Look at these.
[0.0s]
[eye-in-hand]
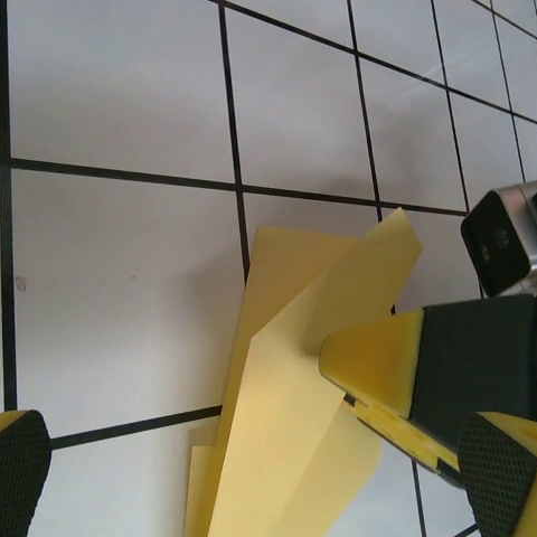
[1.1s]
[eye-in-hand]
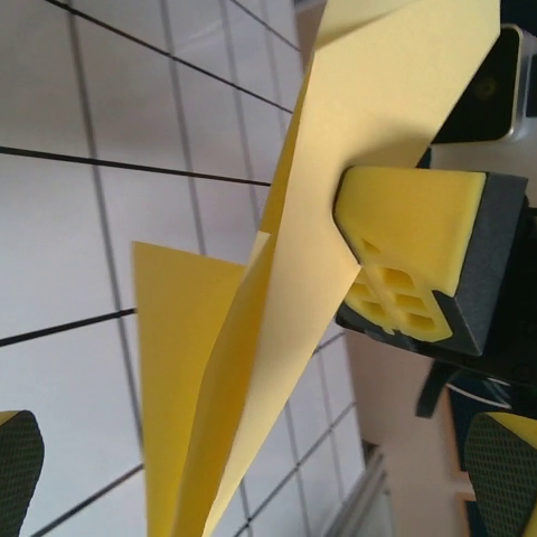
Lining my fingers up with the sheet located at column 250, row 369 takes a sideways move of one millimetre to the left.
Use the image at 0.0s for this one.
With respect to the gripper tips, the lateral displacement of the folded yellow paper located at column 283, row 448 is thirteen millimetres to the right.
